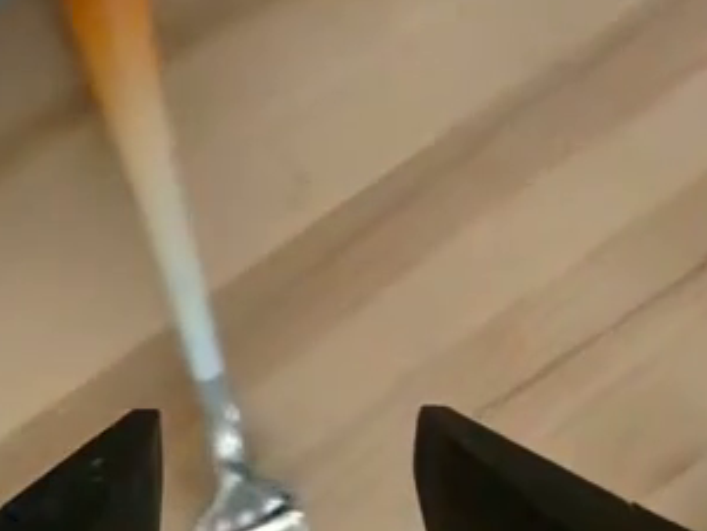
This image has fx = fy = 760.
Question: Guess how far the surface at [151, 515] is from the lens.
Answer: Its depth is about 9.1cm.

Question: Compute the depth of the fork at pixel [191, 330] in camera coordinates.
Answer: 13.9cm.

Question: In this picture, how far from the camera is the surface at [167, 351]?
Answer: Around 13.8cm.

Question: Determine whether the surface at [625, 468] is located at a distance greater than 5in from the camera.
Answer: yes

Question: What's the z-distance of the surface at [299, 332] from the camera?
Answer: It's roughly 15.1cm from the lens.

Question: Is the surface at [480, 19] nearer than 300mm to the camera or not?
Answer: yes

